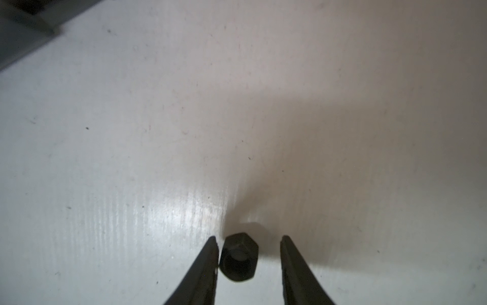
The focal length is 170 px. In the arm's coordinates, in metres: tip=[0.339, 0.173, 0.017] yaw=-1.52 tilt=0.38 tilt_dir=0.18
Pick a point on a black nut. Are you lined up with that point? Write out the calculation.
Black nut: at (236, 255)
Going straight down, the gripper lands at: (248, 246)
Gap right in the picture: about -0.007 m
Gap up in the picture: about -0.006 m
Picture right, in the arm's axes = (cos(yaw), sin(yaw)) = (cos(-1.52), sin(-1.52)) = (0.051, -0.999)
Picture up, in the arm's axes = (-sin(yaw), cos(yaw)) = (0.999, 0.051)
Move = gap right * picture right + gap up * picture up = -0.007 * (0.051, -0.999) + (-0.006) * (0.999, 0.051) = (-0.006, 0.007) m
New position = tip + move = (0.339, 0.173) + (-0.006, 0.007) = (0.333, 0.180) m
Length of the move = sqrt((-0.006)^2 + 0.007^2) = 0.009 m
Lined up (within 0.02 m)? 0.009 < 0.02, so yes
